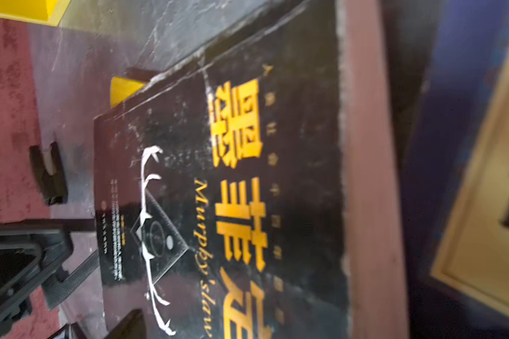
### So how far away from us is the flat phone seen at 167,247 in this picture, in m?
Not in the image

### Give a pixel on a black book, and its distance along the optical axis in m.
230,225, 0.097 m

